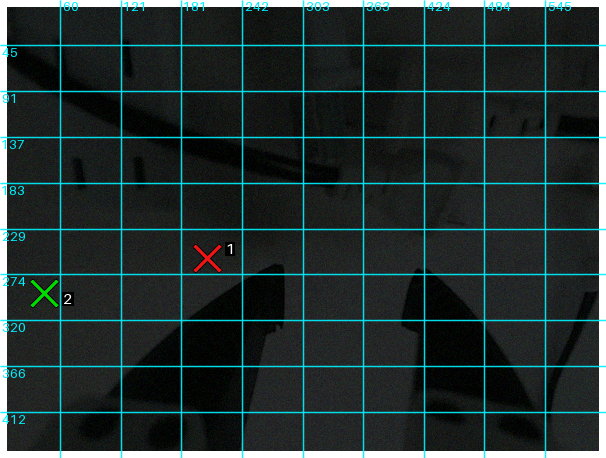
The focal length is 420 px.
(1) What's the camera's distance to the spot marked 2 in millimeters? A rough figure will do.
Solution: 121
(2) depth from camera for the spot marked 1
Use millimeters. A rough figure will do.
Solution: 130
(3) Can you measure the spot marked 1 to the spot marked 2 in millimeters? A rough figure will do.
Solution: 46
